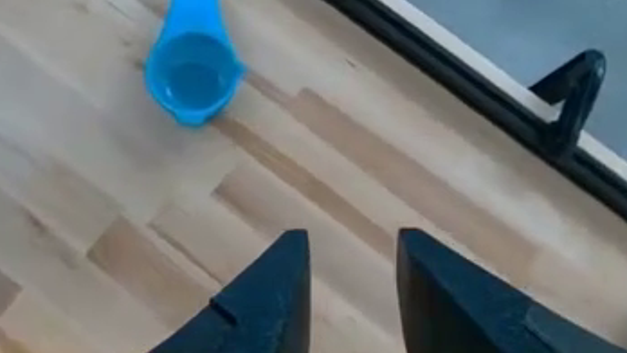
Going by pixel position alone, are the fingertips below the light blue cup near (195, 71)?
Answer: Yes.
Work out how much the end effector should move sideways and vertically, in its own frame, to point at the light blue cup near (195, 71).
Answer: Move 9.4 cm to the left and 4.1 cm down.
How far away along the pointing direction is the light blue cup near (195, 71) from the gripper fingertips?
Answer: Approximately 34.0 cm.
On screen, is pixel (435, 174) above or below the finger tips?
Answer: In the photo, pixel (435, 174) is above the finger tips.
